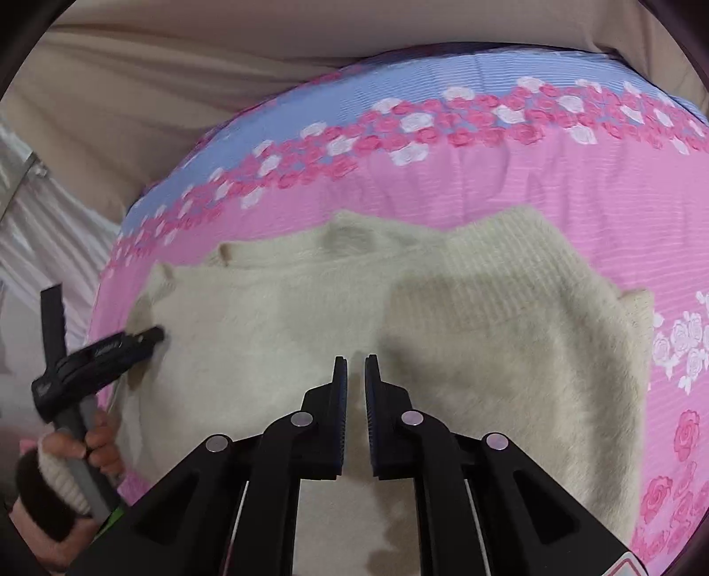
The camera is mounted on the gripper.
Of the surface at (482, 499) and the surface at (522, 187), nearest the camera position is the surface at (482, 499).
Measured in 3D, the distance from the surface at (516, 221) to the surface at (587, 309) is 82mm.
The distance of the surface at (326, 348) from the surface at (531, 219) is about 174mm.
